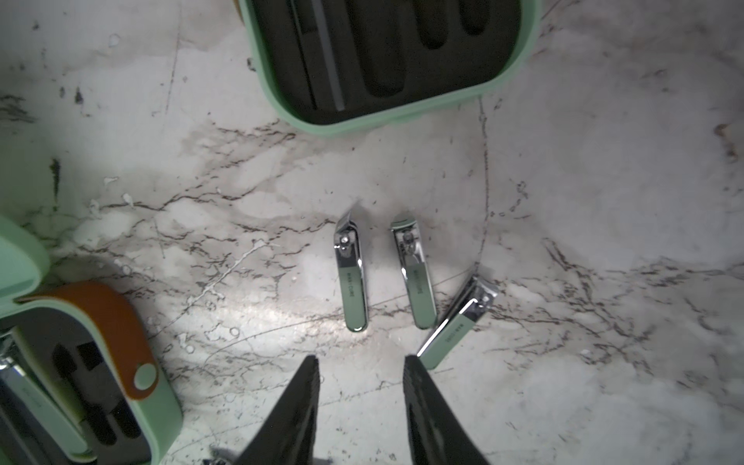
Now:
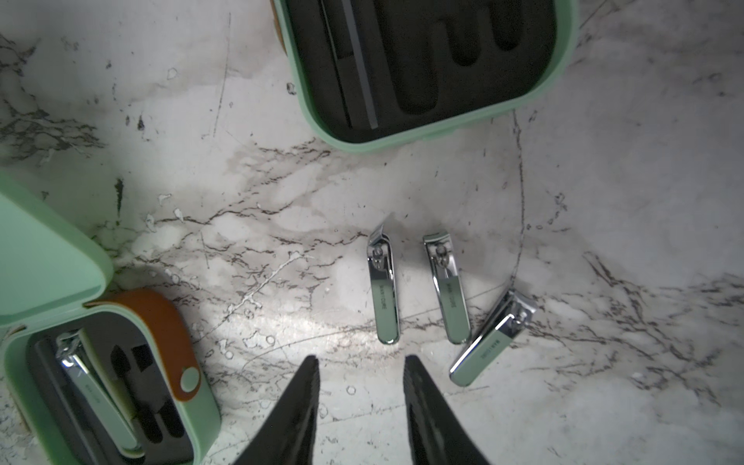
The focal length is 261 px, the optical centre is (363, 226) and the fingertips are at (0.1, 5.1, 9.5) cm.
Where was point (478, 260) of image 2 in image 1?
[444, 247]
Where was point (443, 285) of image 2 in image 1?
[410, 271]
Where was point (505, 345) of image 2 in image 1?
[469, 329]
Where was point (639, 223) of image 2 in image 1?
[592, 210]
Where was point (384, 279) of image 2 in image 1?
[352, 267]
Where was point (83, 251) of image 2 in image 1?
[12, 241]
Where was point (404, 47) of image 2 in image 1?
[372, 26]
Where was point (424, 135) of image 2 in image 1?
[391, 119]
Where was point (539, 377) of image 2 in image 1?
[499, 357]
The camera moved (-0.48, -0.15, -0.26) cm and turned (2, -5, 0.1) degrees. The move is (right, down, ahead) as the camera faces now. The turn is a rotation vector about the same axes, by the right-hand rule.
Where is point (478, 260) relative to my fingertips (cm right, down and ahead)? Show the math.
In image 1: (444, 247)
Lens distortion: small
Without the rotation = (444, 247) rotated by (-2, 5, -0.1) degrees = (470, 257)
Shift in x = 470 - 478 = -8 px, too small to triangulate
Depth by eye ≈ 13.1 cm
Right of the camera = (x - centre x) * depth / focal length = (478 - 363) * 13.1 / 261 = 5.8 cm
Down from the camera = (y - centre y) * depth / focal length = (260 - 226) * 13.1 / 261 = 1.7 cm
Offset = (right, down, depth) - fingertips = (5.8, 1.7, 13.1) - (0.1, 5.1, 9.5) = (5.7, -3.4, 3.6) cm
Between the fingers? no
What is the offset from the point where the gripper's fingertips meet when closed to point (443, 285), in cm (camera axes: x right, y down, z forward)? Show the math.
In image 1: (410, 271)
Lens distortion: small
Without the rotation = (410, 271) rotated by (-2, 5, -0.1) degrees = (434, 281)
Shift in x = 434 - 443 = -9 px, too small to triangulate
Depth by eye ≈ 12.5 cm
Right of the camera ≈ 3.8 cm
Down from the camera ≈ 2.6 cm
Offset = (right, down, depth) - fingertips = (3.8, 2.6, 12.5) - (0.1, 5.1, 9.5) = (3.7, -2.5, 3.0) cm
Between the fingers? no
